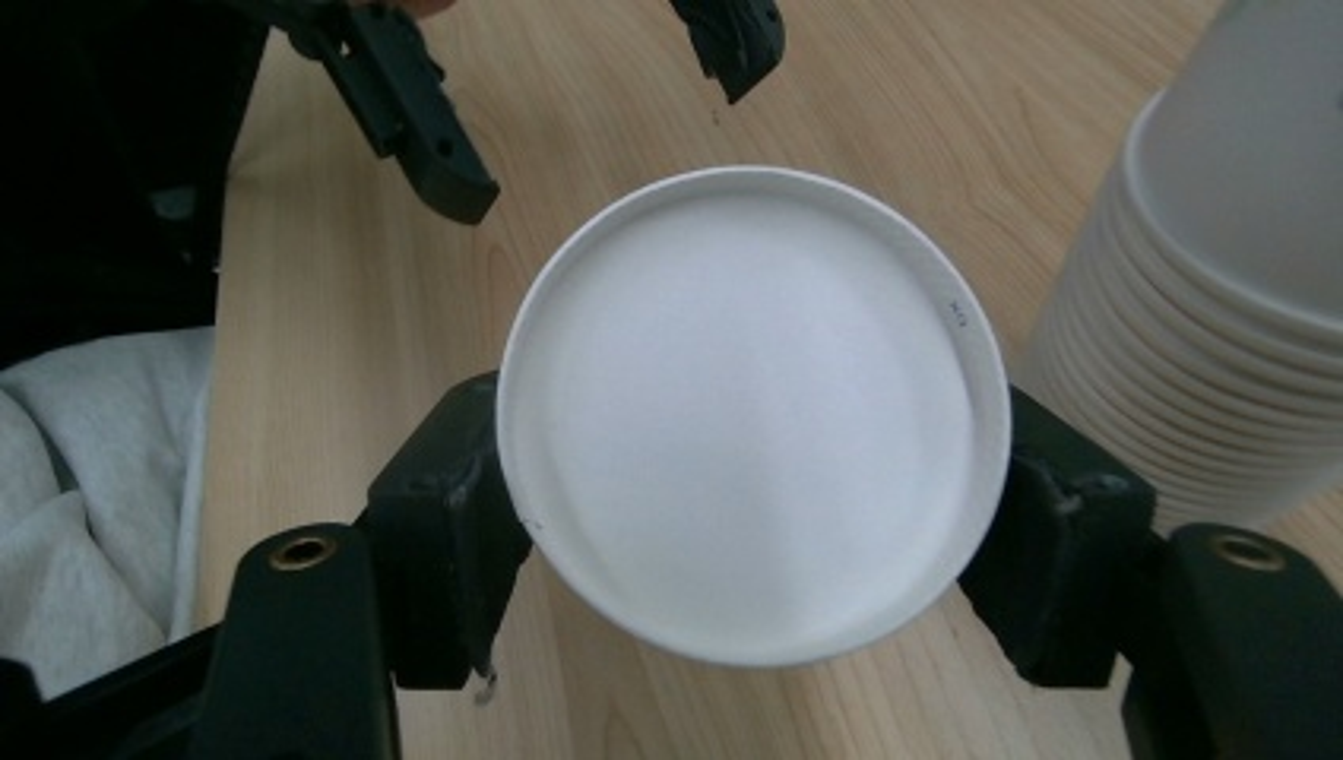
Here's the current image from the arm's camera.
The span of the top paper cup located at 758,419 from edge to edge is 56 millimetres.
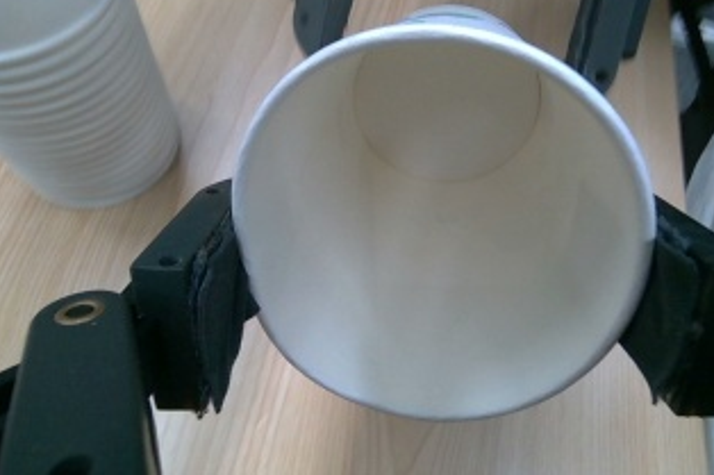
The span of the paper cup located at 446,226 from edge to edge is 66 millimetres.
